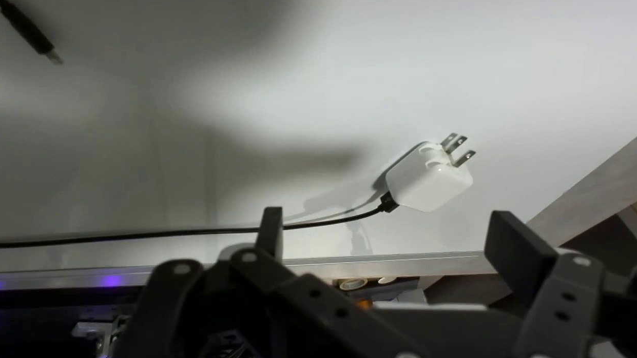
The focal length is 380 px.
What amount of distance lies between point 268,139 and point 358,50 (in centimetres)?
7.8

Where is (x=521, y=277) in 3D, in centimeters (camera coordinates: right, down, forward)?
(7.3, 3.5, 13.5)

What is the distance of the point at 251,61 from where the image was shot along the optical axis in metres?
0.189

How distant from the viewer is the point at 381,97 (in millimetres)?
224

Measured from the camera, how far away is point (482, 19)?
0.194 metres

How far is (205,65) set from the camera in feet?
0.611

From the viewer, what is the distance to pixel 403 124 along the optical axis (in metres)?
0.247

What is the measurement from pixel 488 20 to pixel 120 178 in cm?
23.3

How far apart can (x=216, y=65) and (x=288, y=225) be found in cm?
16.6

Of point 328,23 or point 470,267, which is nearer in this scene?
point 328,23

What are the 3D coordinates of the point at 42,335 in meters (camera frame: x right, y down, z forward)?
(-0.335, 0.190, 0.458)

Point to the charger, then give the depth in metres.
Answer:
(428, 178), 0.253 metres

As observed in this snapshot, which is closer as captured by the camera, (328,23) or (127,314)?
(328,23)

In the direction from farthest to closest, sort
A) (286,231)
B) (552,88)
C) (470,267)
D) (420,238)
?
(470,267)
(420,238)
(286,231)
(552,88)

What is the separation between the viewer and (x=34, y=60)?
0.553 ft

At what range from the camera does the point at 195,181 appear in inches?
9.99

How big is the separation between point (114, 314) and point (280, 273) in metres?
0.436

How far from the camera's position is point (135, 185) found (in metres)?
0.247
